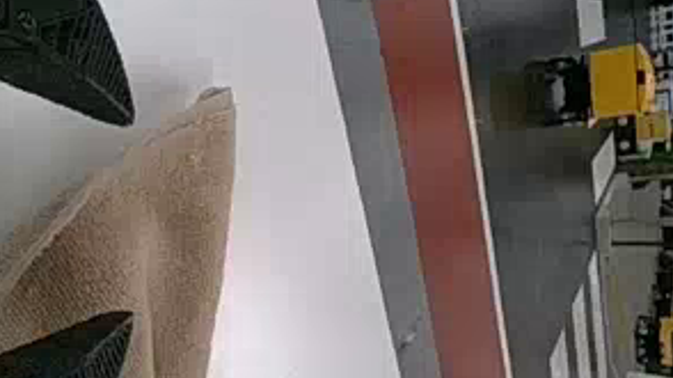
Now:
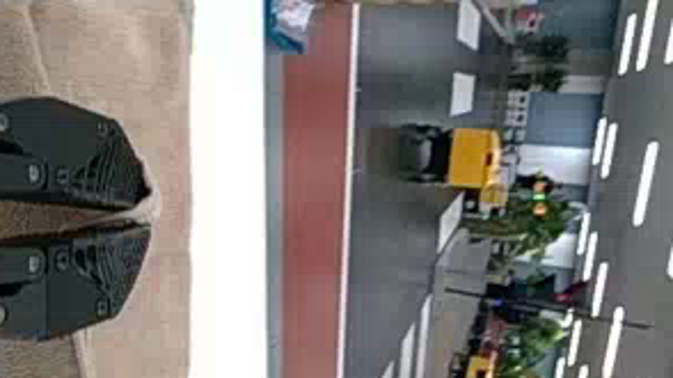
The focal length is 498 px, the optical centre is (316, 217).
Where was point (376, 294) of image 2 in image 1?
[530, 255]
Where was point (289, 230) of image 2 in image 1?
[415, 190]
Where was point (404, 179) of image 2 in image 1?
[538, 124]
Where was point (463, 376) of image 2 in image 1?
[656, 341]
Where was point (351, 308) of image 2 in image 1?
[503, 272]
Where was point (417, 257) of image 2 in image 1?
[571, 211]
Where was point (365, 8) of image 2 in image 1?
out of view
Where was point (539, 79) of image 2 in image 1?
out of view
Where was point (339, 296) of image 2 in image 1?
[487, 260]
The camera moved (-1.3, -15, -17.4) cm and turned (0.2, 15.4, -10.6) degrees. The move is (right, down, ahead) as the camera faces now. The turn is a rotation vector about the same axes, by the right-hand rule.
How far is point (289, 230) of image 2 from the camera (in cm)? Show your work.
In image 1: (415, 190)
Lens distortion: small
Without the rotation = (415, 190) rotated by (-0.2, -15.4, 10.6) degrees = (284, 198)
Disparity in y = 198 - 230 = -32 px
Pixels from centre = 198 - 217 = -19 px
Depth = (focal length × move down - pixels from centre × move ahead) / disparity = (498 × (-15) - (-19) × (-17.4)) / (-32) = (-7470 - 330.6) / (-32) = -7800.6 / (-32) = 243.8 cm
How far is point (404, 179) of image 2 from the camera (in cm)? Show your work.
In image 1: (538, 124)
Lens distortion: small
Without the rotation = (538, 124) rotated by (-0.2, -15.4, 10.6) degrees = (404, 160)
Disparity in y = 160 - 179 = -19 px
Pixels from centre = 160 - 217 = -57 px
Depth = (focal length × move down - pixels from centre × move ahead) / disparity = (498 × (-15) - (-57) × (-17.4)) / (-19) = (-7470 - 991.8) / (-19) = -8461.8 / (-19) = 445.4 cm
